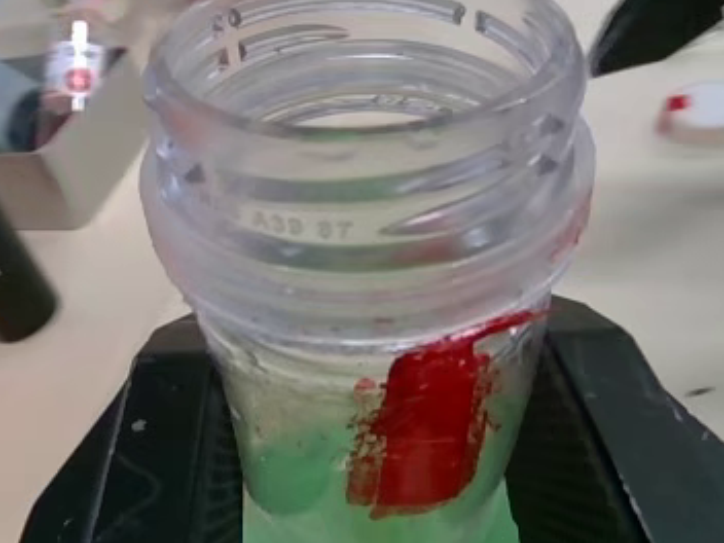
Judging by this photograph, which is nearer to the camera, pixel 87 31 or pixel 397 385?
pixel 397 385

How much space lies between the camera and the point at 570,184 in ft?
0.210

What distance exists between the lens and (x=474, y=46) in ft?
0.237

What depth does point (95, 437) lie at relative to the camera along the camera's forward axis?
0.066m

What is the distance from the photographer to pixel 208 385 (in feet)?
0.232

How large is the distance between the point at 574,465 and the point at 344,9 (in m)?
0.044

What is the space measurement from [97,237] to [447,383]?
0.395m

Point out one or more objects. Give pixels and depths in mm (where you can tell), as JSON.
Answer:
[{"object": "white cap", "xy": [704, 112], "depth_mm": 377}, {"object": "juice bottle", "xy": [371, 200]}]

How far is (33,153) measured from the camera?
0.401 m

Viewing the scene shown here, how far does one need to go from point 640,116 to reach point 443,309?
0.370m

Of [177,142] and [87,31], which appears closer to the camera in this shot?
[177,142]

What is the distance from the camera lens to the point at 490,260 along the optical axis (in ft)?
0.190

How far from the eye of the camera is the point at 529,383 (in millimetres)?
74

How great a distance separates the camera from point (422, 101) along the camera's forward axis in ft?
0.252

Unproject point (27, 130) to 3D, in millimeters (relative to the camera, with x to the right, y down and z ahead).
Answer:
(-194, -82, 456)

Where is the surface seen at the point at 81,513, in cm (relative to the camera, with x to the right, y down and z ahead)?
(-2.1, 1.8, 6.0)

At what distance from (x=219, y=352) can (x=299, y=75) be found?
0.027m

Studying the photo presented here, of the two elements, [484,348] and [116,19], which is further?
[116,19]
